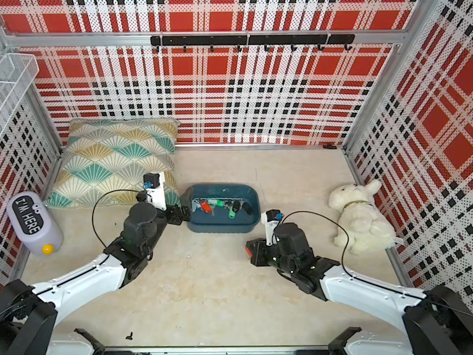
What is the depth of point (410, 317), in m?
0.442
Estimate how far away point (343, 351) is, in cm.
64.4
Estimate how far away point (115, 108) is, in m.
1.160
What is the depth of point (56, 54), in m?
0.971
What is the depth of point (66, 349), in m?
0.558
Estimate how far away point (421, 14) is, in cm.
85.2
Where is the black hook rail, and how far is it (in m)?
(320, 40), 0.934 m
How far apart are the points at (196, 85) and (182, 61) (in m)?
0.106
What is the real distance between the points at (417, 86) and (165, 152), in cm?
80.0
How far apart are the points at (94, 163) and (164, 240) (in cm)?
32.8
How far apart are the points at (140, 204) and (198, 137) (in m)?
0.684
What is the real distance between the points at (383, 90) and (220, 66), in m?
0.555
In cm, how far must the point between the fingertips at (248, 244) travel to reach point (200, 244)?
15.9
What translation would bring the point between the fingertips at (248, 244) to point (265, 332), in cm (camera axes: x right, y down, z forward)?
2.8, 21.1, -8.7
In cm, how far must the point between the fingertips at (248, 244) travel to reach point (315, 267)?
25.6
